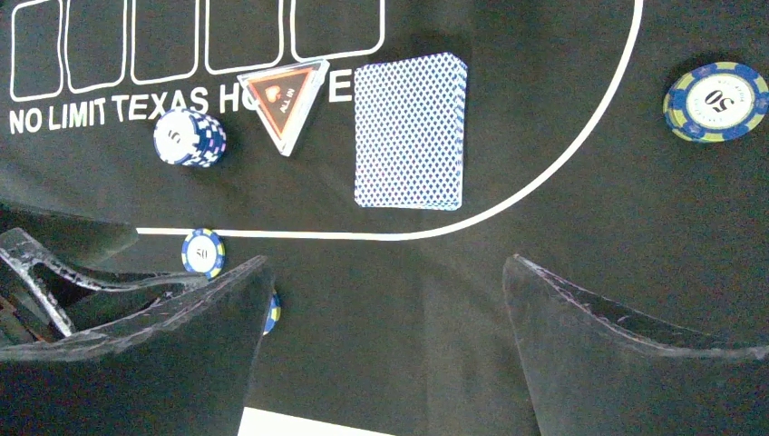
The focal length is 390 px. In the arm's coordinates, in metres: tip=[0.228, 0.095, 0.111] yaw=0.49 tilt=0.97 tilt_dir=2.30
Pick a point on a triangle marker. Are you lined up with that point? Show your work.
Triangle marker: at (284, 86)
Where the gripper would land if lowered vertically: (442, 252)
Error right in the image ≈ -0.108 m
Error up in the image ≈ 0.116 m
Image right, in the arm's axes = (cos(yaw), sin(yaw)) = (cos(0.49), sin(0.49)) = (0.882, 0.471)
Image up, in the arm's axes = (-sin(yaw), cos(yaw)) = (-0.471, 0.882)
Move = error right × image right + error up × image up = -0.108 × (0.882, 0.471) + 0.116 × (-0.471, 0.882) = (-0.150, 0.051) m
Goal = tip + move = (0.228, 0.095) + (-0.150, 0.051) = (0.078, 0.146) m
Length of the move = √((-0.150)² + 0.051²) = 0.158 m
Lined up (within 0.02 m)? 0.158 ≥ 0.02, so no
